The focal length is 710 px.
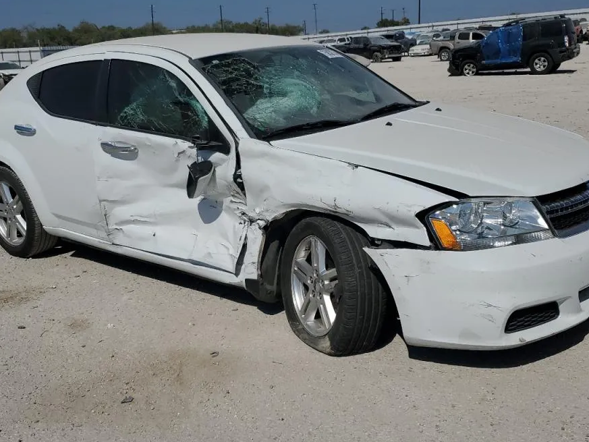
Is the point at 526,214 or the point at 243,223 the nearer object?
the point at 526,214

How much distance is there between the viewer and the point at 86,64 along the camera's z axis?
5.01 metres

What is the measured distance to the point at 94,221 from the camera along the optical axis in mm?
4842

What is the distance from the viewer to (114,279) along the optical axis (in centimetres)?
519

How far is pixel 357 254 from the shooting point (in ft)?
11.4

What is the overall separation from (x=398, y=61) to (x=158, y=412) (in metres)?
38.7

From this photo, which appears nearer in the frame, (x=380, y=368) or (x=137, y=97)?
(x=380, y=368)

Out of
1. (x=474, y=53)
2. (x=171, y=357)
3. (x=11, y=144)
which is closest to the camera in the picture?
(x=171, y=357)

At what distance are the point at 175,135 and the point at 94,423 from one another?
1.75 meters

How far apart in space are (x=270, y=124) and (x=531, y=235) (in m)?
1.59

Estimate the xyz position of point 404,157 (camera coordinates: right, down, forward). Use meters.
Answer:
(0.55, -0.31, 3.49)

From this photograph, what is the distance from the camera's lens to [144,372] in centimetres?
381

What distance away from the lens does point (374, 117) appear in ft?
14.4

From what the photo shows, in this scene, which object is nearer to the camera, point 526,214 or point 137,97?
point 526,214

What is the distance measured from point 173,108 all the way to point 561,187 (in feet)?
7.56

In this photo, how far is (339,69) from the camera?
4.95 m

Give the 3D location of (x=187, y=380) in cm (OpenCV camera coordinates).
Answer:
(-56, 83, 369)

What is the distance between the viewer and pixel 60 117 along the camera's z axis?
16.5 feet

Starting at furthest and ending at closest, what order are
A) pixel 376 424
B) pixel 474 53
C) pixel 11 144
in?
pixel 474 53, pixel 11 144, pixel 376 424

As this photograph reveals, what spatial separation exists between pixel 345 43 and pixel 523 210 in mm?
38785

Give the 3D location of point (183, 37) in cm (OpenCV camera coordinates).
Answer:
(-80, -132, 507)

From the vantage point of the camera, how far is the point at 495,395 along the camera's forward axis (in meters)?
3.29

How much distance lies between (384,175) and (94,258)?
314cm
